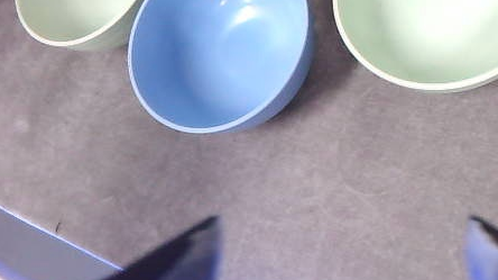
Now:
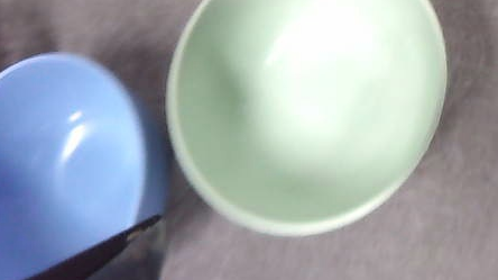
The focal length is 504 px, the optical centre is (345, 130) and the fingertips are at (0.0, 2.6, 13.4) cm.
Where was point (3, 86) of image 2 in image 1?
out of view
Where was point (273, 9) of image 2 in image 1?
out of view
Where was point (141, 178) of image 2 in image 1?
[302, 49]
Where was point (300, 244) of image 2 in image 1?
[408, 124]
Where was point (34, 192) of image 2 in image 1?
[199, 55]
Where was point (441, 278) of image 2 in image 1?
out of view
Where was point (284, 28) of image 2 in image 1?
out of view
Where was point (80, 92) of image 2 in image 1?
out of view
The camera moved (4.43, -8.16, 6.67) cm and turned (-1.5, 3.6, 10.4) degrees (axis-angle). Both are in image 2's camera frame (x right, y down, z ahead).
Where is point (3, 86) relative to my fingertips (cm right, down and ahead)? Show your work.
Same point in image 1: out of view, so can't triangulate
Depth by eye ≈ 29.1 cm
Right of the camera ≈ -19.6 cm
Down from the camera ≈ -2.6 cm
Offset = (right, down, depth) − fingertips = (-19.6, -2.6, 29.1) − (0.0, 2.6, 13.4) = (-19.6, -5.2, 15.7) cm
Between the fingers? no
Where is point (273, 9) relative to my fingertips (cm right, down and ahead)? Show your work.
Same point in image 1: out of view, so can't triangulate
Depth by eye ≈ 27.6 cm
Right of the camera = (x − centre x) × depth ÷ focal length = (273 − 345) × 27.6 ÷ 504 = -3.9 cm
Down from the camera = (y − centre y) × depth ÷ focal length = (9 − 130) × 27.6 ÷ 504 = -6.6 cm
Offset = (right, down, depth) − fingertips = (-3.9, -6.6, 27.6) − (0.0, 2.6, 13.4) = (-3.9, -9.2, 14.2) cm
Between the fingers? no
